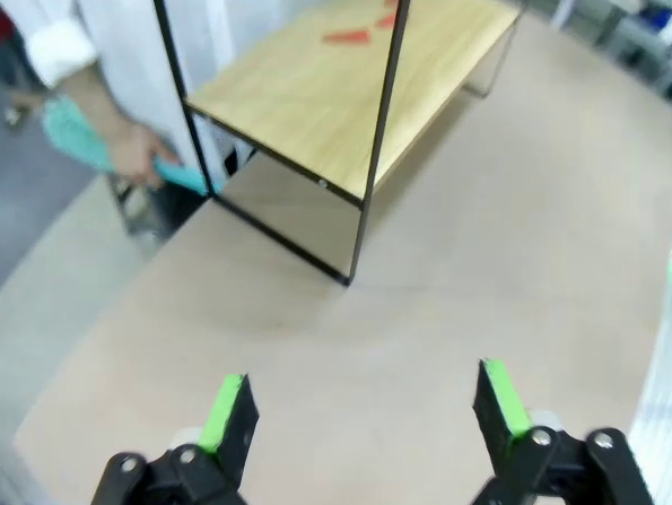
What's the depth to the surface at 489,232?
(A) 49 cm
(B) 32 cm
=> (A) 49 cm
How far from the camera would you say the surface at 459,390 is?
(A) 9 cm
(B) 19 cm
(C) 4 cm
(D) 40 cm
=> (D) 40 cm
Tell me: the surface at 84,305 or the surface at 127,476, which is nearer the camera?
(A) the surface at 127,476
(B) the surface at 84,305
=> (A) the surface at 127,476
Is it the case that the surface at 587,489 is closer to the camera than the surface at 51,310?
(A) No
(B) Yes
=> (B) Yes
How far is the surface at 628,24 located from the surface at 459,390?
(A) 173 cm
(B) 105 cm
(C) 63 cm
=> (A) 173 cm
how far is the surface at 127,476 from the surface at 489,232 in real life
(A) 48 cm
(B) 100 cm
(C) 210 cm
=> (A) 48 cm
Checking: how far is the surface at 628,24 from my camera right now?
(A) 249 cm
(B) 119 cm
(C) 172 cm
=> (B) 119 cm
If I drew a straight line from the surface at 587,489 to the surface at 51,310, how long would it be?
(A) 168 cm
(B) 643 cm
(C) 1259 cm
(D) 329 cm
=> (A) 168 cm
